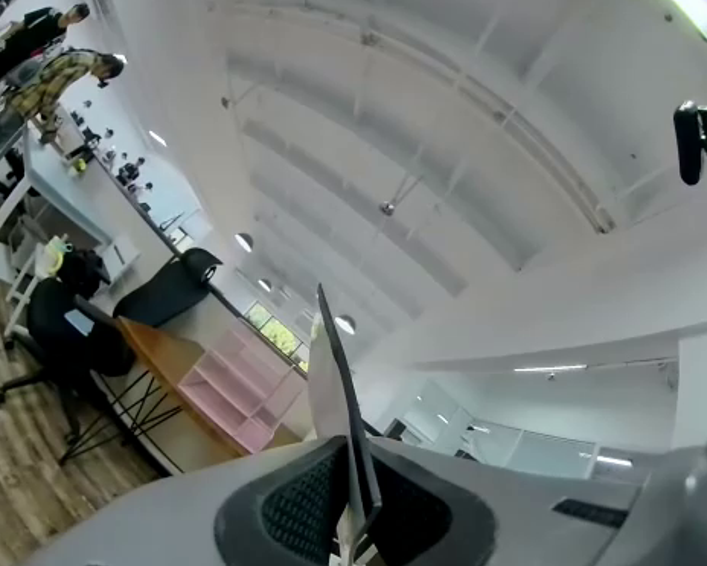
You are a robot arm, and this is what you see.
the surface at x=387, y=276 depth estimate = 4.74 metres
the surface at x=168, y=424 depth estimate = 0.77 metres
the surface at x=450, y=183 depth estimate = 2.64 metres
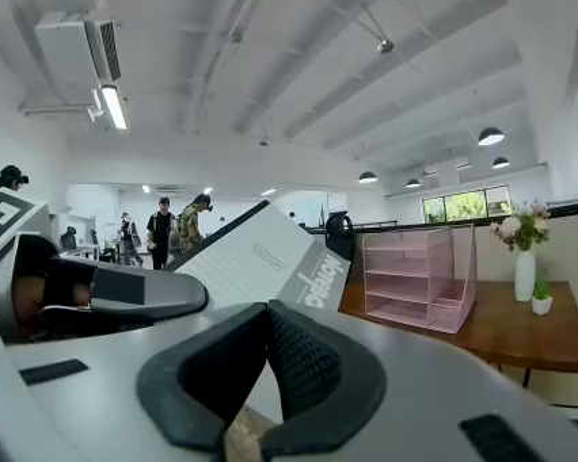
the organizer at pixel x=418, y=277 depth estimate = 0.57 metres
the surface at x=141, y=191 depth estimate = 5.23 metres
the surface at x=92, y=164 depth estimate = 3.16 metres
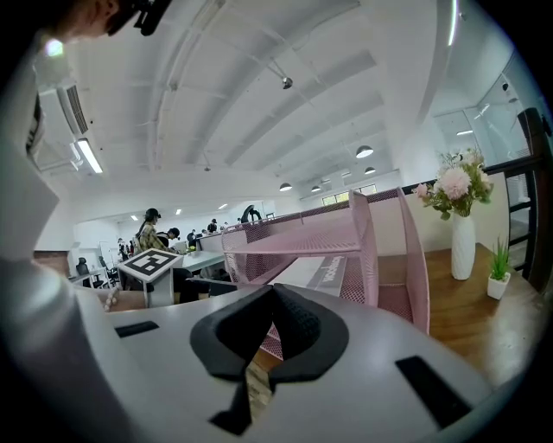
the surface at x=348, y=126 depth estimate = 3.26 metres
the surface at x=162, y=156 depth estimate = 2.66 metres
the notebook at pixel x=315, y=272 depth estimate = 0.24 metres
